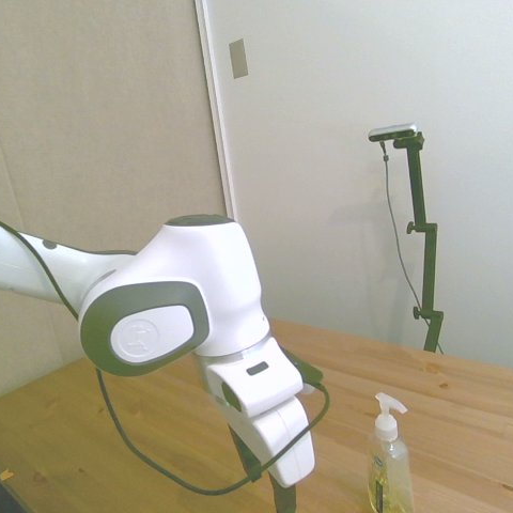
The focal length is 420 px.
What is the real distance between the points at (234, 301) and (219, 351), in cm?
5.2
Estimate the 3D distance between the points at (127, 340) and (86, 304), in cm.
5.9
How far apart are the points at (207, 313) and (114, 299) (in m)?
0.082
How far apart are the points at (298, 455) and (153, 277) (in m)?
0.210
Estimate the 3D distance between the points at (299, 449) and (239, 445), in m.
0.157
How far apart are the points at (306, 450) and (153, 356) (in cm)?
16.6
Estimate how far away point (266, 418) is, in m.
0.381
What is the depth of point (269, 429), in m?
0.376
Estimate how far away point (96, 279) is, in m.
0.414
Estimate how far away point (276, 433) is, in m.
0.377
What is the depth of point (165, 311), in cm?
35.9
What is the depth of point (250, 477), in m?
0.533
